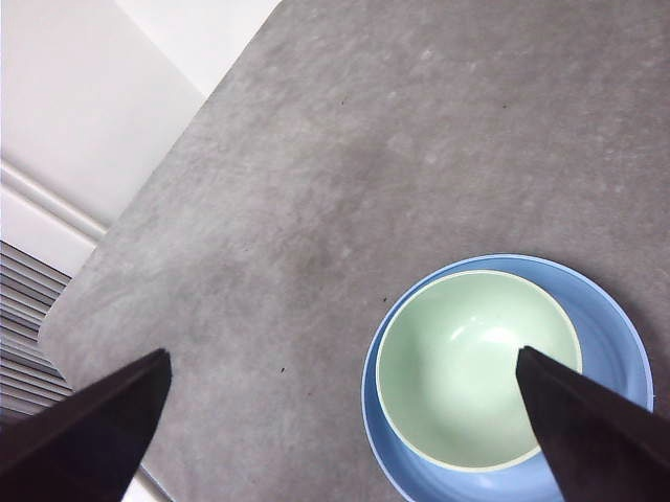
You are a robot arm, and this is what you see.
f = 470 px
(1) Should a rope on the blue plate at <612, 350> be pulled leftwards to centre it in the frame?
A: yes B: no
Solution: A
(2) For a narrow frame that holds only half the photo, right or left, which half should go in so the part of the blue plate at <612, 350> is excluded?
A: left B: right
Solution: A
